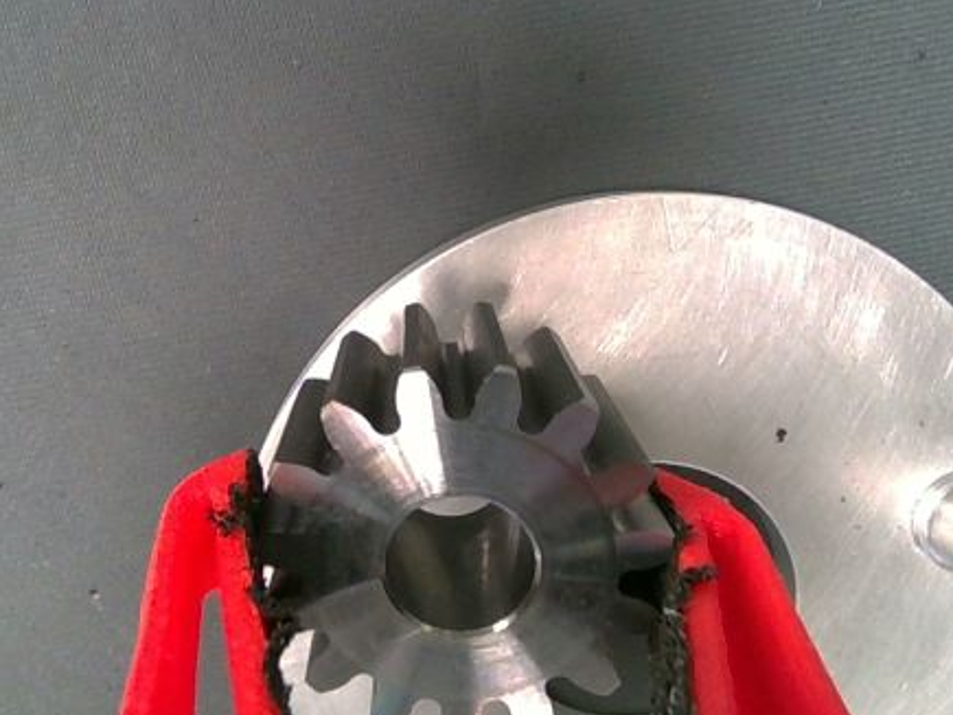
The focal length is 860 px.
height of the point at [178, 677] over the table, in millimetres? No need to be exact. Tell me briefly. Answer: It's 72 millimeters up.
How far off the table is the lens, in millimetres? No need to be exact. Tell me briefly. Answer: The camera is at 136 millimeters.
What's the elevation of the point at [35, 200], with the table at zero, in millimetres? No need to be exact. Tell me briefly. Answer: Its height is 0 millimeters.
